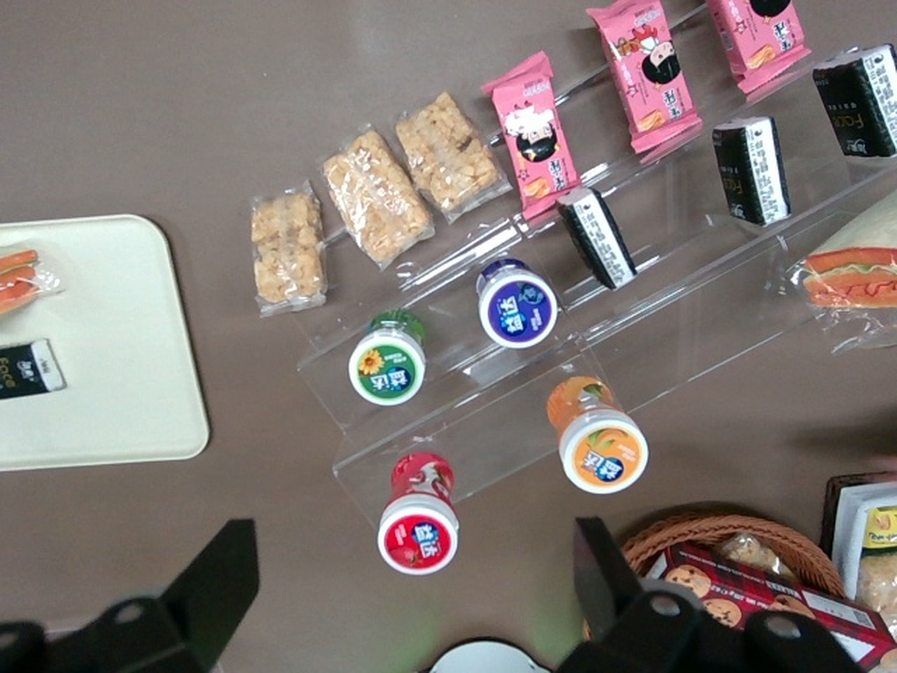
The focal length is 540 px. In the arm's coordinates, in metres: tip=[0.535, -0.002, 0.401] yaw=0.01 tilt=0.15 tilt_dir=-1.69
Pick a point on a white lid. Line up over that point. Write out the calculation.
White lid: pixel (387, 337)
Spot straight below the gripper: (454, 278)
Offset right in the image ≈ -0.045 m
Offset up in the image ≈ -0.014 m
Image right, in the arm's axes = (cos(yaw), sin(yaw)) = (cos(0.01), sin(0.01)) = (1.000, 0.010)
Image up, in the arm's axes = (-sin(yaw), cos(yaw)) = (-0.010, 1.000)
Move = offset right × image right + offset up × image up = -0.045 × (1.000, 0.010) + (-0.014) × (-0.010, 1.000) = (-0.045, -0.014) m
New position = tip + move = (0.535, -0.002) + (-0.045, -0.014) = (0.490, -0.016) m
Length of the move = √((-0.045)² + (-0.014)²) = 0.047 m
Lined up to begin with (within 0.02 m)? 0.047 ≥ 0.02, so no
